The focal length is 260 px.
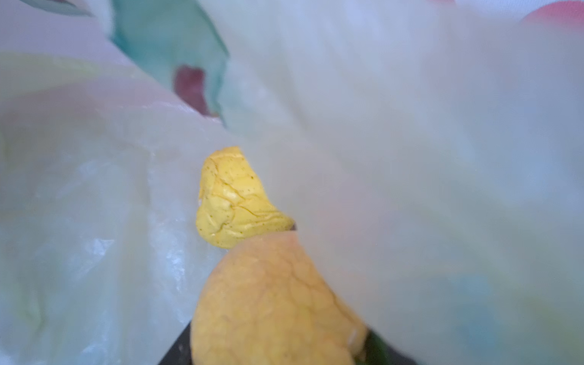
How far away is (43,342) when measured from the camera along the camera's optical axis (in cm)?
14.0

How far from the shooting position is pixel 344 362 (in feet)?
0.21

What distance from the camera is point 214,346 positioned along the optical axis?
0.07m

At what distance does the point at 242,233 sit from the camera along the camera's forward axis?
0.15m

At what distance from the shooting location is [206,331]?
0.225 ft

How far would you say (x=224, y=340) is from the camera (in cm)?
6.6

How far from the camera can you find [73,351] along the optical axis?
14.4cm

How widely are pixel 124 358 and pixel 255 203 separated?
11.7 centimetres

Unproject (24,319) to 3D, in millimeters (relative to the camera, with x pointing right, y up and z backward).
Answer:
(-153, -73, -141)

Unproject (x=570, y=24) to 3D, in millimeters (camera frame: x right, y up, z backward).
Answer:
(378, 201, -359)

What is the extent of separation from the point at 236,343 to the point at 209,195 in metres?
0.10

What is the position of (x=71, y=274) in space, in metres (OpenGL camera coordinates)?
(-0.139, -0.054, -0.155)

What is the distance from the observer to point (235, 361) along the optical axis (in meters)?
0.06

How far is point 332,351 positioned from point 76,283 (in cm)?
17.1

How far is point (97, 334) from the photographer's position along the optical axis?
150 mm

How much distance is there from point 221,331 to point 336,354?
0.098ft
